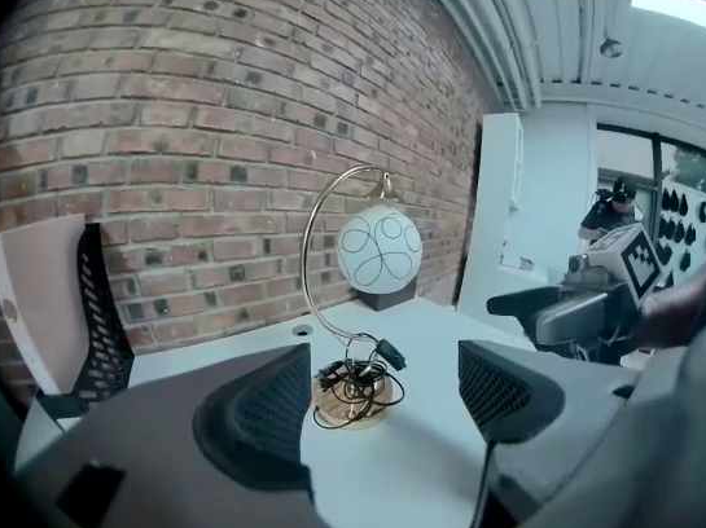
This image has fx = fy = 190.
Question: open gripper how much for the white globe @ <380, 246>?
1: 0.073 m
2: 0.118 m
3: 0.190 m
Answer: 2: 0.118 m

Question: Does the white globe @ <380, 246> or the thin gold stem @ <303, 263> sit farther from the camera?
1: the white globe
2: the thin gold stem
Answer: 1: the white globe

